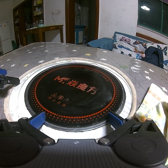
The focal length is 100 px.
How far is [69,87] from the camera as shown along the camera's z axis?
203 millimetres

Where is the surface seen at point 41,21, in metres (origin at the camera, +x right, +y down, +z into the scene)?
(-1.048, -1.620, 1.910)

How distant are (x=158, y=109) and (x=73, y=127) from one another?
154 millimetres

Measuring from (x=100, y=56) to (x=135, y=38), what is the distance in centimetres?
141.2

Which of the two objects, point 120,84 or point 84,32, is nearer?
point 120,84

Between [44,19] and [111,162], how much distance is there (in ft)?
9.560

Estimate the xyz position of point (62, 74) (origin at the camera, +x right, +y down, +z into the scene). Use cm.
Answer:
(-5.4, -2.4, 24.2)

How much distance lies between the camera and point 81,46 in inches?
18.77

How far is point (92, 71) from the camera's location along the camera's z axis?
264mm

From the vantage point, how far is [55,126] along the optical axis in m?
0.128

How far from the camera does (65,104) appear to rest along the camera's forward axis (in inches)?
6.47

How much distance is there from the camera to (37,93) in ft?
0.592

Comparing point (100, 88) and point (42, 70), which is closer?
point (100, 88)

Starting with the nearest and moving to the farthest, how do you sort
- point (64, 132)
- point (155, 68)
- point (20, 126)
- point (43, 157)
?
point (43, 157) → point (20, 126) → point (64, 132) → point (155, 68)

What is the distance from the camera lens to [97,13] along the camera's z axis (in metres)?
1.471

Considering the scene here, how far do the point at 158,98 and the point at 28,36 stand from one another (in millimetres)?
3762

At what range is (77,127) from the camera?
0.129 meters

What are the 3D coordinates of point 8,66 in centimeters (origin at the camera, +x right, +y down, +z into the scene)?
(-28.6, -7.4, 28.0)

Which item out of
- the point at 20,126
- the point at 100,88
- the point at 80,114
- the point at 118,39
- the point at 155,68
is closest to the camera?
the point at 20,126

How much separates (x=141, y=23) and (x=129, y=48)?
1104mm

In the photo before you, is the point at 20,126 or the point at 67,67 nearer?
the point at 20,126

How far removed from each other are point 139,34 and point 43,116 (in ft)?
6.349

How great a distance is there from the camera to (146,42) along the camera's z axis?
1.210m
